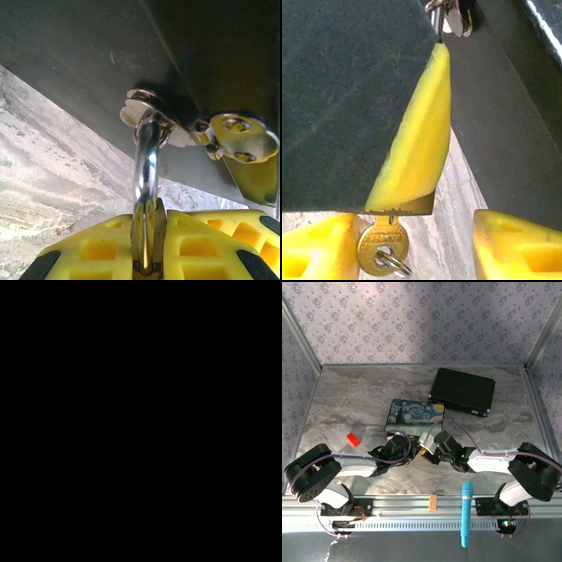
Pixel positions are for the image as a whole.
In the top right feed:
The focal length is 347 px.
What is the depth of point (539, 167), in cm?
10.6
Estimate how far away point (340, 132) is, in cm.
5.1
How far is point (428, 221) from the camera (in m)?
0.14
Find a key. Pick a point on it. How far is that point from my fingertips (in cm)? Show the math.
Where the fingertips would meet: pixel (418, 228), depth ≈ 9.3 cm
Key: pixel (382, 245), depth ≈ 8.8 cm
Forward = object depth − fingertip depth = 8.8 − 9.3 = -0.5 cm
Right of the fingertips ≈ -0.9 cm
Down from the fingertips ≈ 0.2 cm
Total distance = √(forward² + right² + down²) = √((-0.5)² + (-0.9)² + 0.2²) = 1.0 cm
